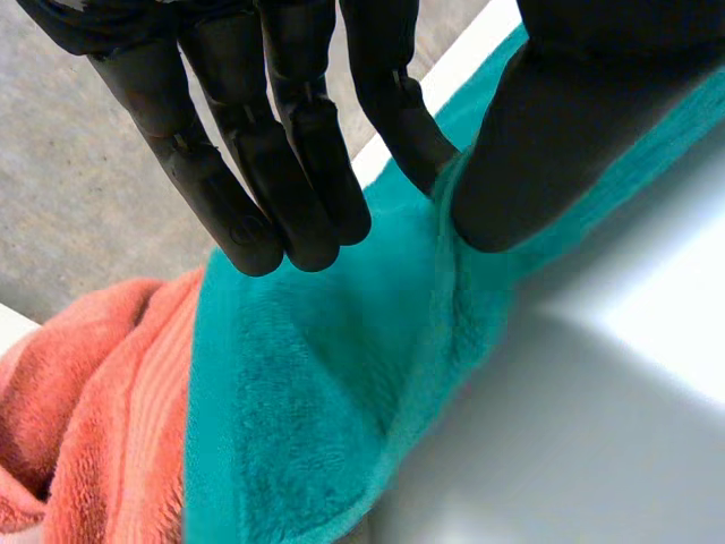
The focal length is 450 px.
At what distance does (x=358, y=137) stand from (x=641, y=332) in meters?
0.491

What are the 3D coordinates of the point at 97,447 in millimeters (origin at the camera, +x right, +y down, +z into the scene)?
(-112, 72, 186)

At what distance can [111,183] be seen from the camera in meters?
0.503

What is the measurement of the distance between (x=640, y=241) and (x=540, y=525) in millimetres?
111

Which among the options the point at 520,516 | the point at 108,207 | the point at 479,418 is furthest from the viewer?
the point at 108,207

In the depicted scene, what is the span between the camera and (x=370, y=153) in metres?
0.555

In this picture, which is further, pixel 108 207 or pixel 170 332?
pixel 108 207

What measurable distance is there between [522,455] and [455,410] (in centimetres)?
3.7

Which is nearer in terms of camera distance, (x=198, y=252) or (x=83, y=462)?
(x=83, y=462)

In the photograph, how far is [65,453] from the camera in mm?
187

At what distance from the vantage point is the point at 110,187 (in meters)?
0.505

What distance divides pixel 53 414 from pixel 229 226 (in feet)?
0.520

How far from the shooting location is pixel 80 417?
0.193 metres

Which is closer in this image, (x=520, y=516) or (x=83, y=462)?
(x=520, y=516)

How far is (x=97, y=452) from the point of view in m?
0.185

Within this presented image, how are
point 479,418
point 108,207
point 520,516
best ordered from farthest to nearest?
point 108,207 > point 479,418 > point 520,516

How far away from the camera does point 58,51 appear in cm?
45.5

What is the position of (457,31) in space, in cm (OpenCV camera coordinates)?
(12.7, -33.1, 59.8)

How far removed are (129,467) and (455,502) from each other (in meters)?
0.126

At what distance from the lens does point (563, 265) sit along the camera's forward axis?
19.2 cm

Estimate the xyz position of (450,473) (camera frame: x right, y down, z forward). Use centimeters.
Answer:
(3.3, 7.6, 17.0)

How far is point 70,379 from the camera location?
0.686 feet

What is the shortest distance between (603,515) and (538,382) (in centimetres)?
5.1
